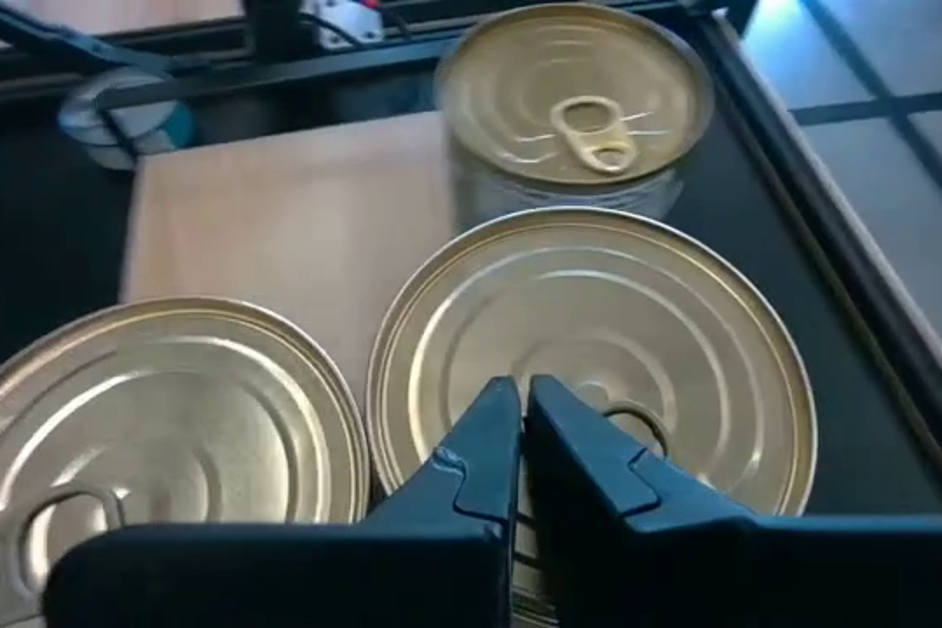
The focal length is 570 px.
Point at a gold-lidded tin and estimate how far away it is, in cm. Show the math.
Pixel: (574, 88)
Edges: (443, 116), (711, 108)
Size in the image = √((711 - 443)² + (116 - 108)²) = 268 px
Real size ≈ 8.8 cm
Distance = focal length · real size / size in the image = 570 · 8.8 / 268 = 18.7 cm
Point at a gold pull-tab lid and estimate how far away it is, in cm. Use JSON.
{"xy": [606, 149], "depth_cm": 18.1}
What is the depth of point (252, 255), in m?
0.241
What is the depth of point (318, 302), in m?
0.229
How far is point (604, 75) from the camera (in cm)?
19.8
